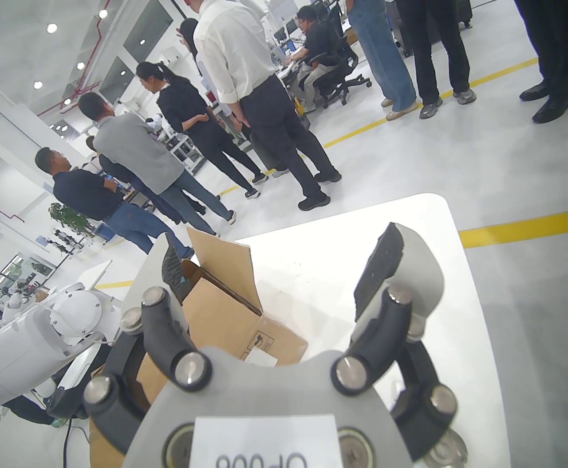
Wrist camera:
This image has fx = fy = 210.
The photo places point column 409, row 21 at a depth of one hundred thirty-seven centimetres.
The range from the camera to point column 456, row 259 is thirty-seven centimetres.
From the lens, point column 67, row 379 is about one hundred fifty-seven centimetres away.
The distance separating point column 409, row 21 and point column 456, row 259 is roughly one hundred ninety-four centimetres.
